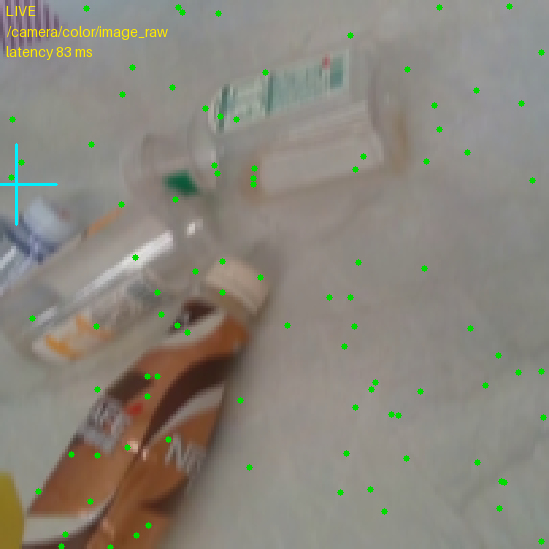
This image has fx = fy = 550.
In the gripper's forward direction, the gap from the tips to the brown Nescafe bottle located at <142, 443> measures 0.116 m.
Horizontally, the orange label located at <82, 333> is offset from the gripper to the left.
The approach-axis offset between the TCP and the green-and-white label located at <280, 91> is 0.216 m.
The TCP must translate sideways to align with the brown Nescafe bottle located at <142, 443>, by 0.063 m to the left.
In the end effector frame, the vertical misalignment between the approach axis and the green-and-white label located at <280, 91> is 0.042 m up.
